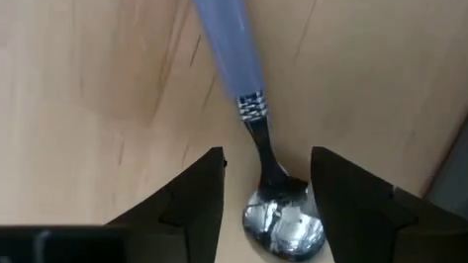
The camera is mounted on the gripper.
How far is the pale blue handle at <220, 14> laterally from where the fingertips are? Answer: 0.017m left
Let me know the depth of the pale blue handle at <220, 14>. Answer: 0.093m
